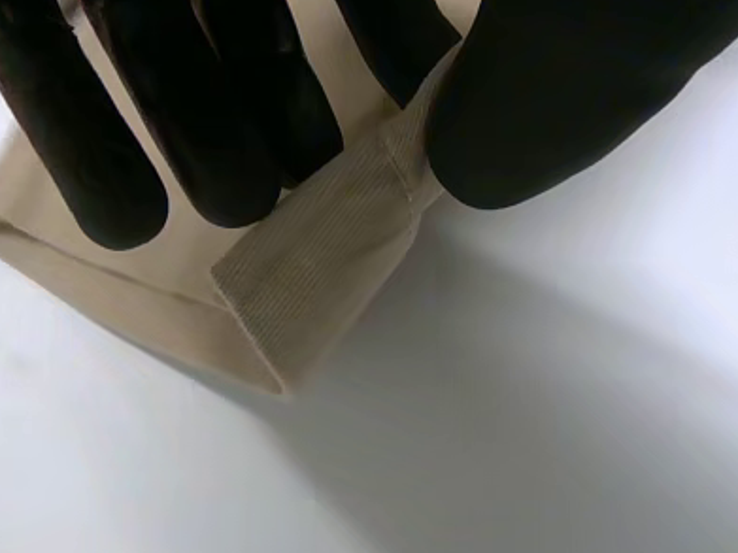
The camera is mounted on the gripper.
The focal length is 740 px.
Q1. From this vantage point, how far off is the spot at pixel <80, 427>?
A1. 11.8in

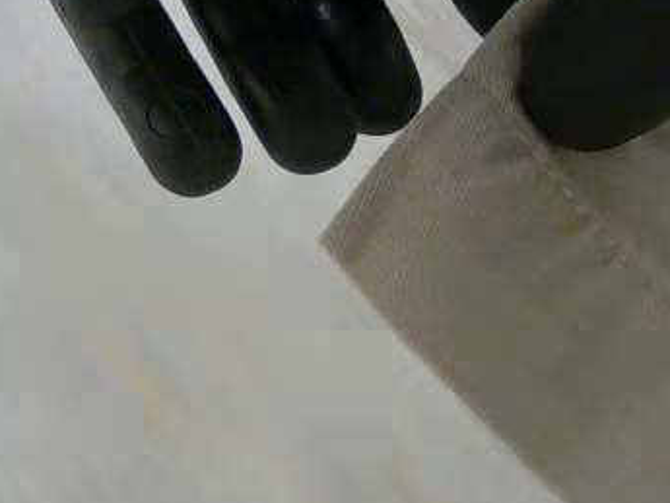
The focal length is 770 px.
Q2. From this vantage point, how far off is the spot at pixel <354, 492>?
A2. 23.2in

